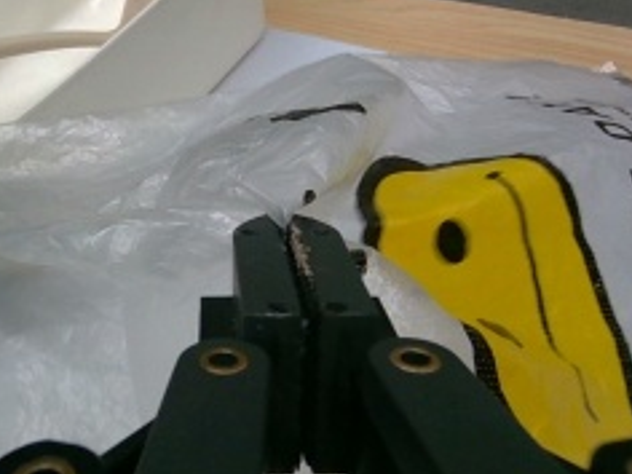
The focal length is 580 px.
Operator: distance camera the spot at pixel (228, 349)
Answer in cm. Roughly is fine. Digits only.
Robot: 7
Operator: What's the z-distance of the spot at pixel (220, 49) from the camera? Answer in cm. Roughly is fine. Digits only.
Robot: 36
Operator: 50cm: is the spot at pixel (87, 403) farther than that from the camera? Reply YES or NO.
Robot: NO
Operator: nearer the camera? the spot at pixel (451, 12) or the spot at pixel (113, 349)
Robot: spot at pixel (113, 349)
